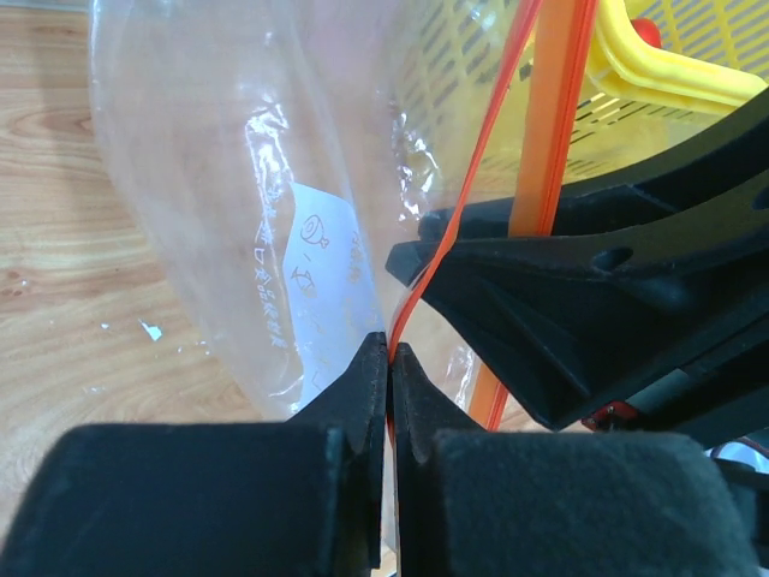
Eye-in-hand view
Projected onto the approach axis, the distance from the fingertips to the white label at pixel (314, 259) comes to 16.3 cm.
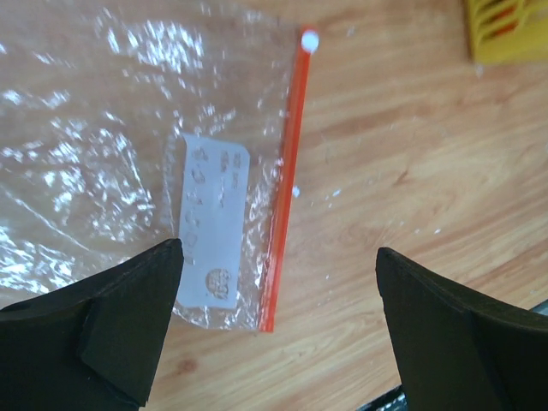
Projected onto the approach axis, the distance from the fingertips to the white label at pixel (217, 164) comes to 12.3 cm.
